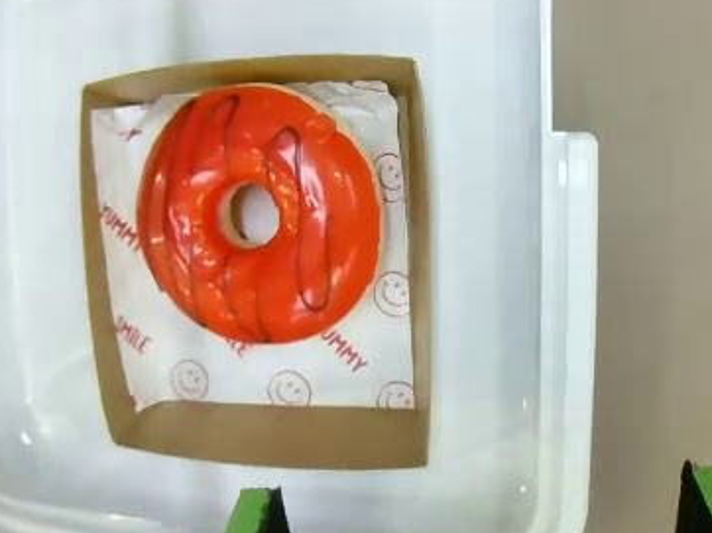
The matt brown cardboard tray @ 272,439 lies at roughly 27.2 centimetres from the camera.
The distance from the camera to the white display tray @ 512,288 is 25.3 centimetres.
When the spot at pixel 587,307 and the spot at pixel 195,36 are compared by camera distance, the farther is the spot at pixel 195,36.
The depth of the spot at pixel 659,471 is 25.7 centimetres.
distance from the white display tray @ 512,288 to the matt brown cardboard tray @ 272,439 is roughly 10.9 centimetres
